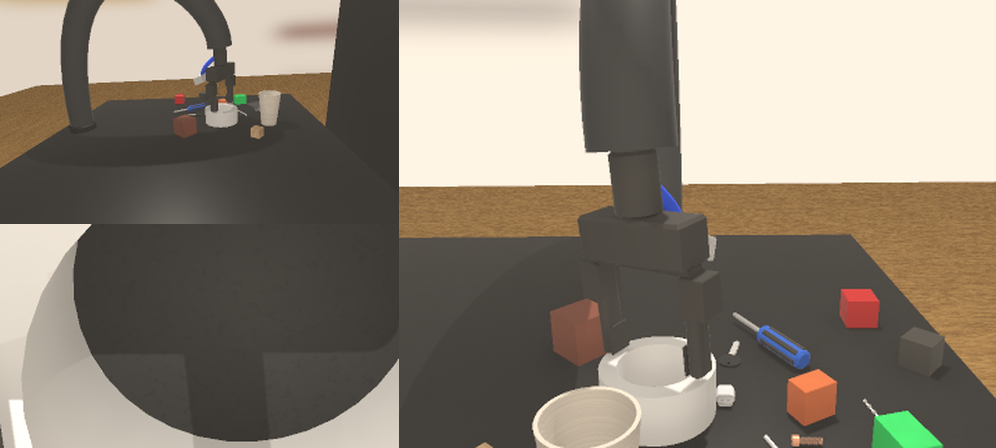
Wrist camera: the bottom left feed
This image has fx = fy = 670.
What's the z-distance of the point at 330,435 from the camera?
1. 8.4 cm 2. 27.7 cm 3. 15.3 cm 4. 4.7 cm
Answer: 3
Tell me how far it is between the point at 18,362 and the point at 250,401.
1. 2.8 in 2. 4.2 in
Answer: 1
